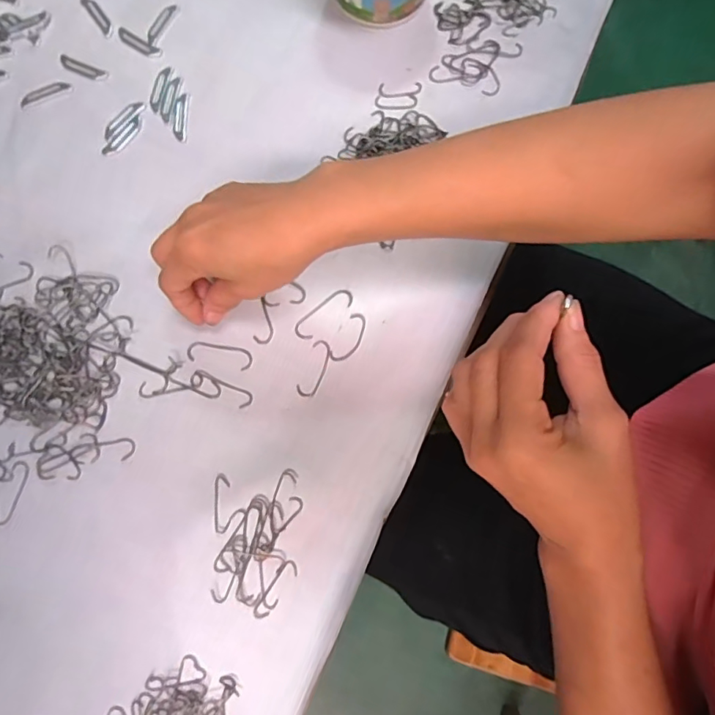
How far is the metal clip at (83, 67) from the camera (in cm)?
40.4
